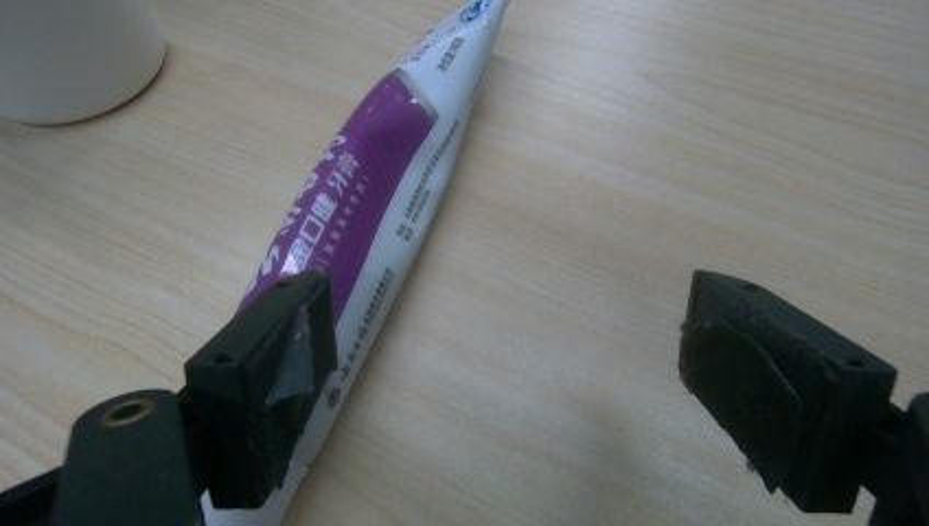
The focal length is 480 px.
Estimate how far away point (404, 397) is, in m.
0.129
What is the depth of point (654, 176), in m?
0.167
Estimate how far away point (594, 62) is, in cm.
19.9
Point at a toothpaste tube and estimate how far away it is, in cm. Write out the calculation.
Location: (362, 211)
Opposite edges: (284, 226), (399, 283)
Size in pixels = √((399 - 284)² + (283 - 226)²) = 128 px
Physical size ≈ 3.4 cm
Depth = focal length · physical size / size in pixels = 480 · 3.4 / 128 = 12.8 cm
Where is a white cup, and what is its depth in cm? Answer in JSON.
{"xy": [82, 47], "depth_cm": 16.1}
